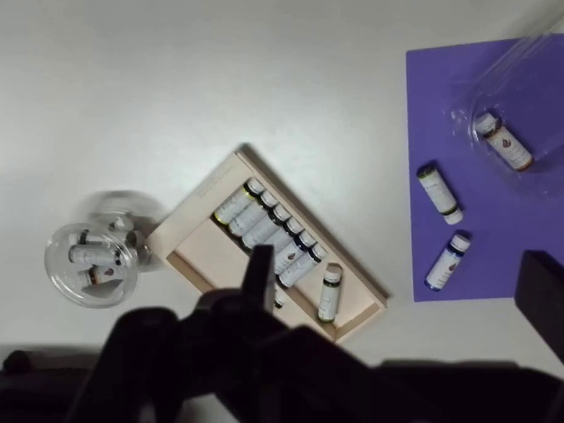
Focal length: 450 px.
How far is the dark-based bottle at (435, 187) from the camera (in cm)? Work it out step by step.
Real size ≈ 8.4 cm
Endpoints: (423, 167), (458, 222)
Apparent size = √((458 - 423)² + (222 - 167)²) = 65 px
Distance from the camera = focal length × real size / apparent size = 450 × 8.4 / 65 = 58.2 cm
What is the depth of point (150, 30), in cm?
53.0
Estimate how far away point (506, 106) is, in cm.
53.0
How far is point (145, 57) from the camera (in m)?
0.541
